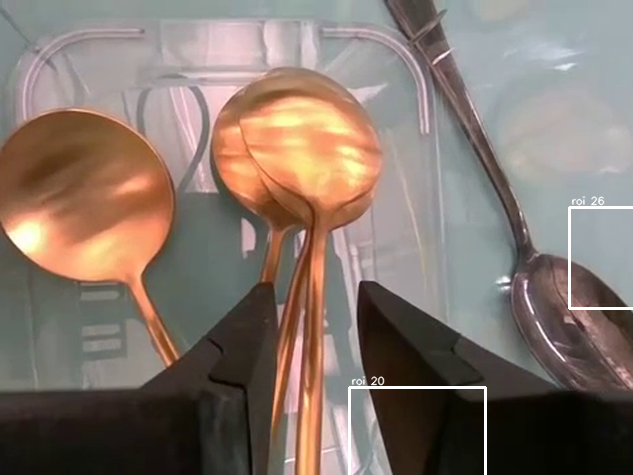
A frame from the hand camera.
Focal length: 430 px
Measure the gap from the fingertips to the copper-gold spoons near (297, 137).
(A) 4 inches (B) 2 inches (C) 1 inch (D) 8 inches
B
